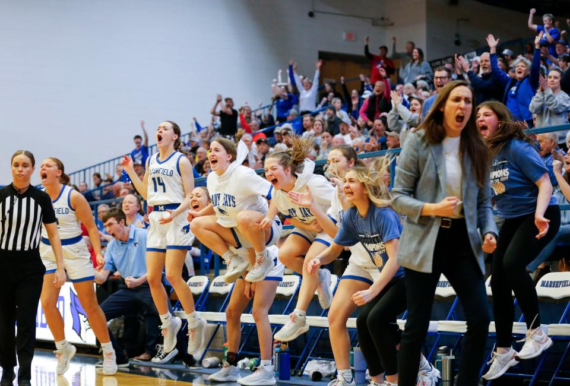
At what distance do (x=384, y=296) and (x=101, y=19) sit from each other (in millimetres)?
15569

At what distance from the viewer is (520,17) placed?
21109 mm

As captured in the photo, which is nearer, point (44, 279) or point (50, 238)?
point (50, 238)

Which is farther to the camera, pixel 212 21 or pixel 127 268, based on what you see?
pixel 212 21

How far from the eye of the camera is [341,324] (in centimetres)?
509

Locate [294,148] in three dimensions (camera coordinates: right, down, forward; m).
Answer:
(0.07, -0.36, 5.89)

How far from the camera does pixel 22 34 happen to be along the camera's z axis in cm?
1716

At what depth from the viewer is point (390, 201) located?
4.65 m

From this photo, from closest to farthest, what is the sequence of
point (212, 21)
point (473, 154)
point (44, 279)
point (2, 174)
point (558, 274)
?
point (473, 154) → point (558, 274) → point (44, 279) → point (2, 174) → point (212, 21)

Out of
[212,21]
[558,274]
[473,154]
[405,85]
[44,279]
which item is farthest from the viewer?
[212,21]

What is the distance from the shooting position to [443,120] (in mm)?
3820

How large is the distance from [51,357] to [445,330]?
5017 millimetres

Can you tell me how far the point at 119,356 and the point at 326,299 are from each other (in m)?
2.71

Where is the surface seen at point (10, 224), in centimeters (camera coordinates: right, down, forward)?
(-212, 24, 558)

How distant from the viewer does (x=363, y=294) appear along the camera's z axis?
437cm

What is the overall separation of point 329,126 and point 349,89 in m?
8.57

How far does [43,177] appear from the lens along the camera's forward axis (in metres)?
7.02

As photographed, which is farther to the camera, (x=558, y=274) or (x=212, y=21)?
(x=212, y=21)

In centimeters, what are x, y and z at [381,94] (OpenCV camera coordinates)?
(172, -177, 1293)

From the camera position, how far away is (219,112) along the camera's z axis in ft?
54.2

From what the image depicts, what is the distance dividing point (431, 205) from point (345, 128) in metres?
8.68

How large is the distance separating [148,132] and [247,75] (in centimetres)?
337

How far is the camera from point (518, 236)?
4598 mm
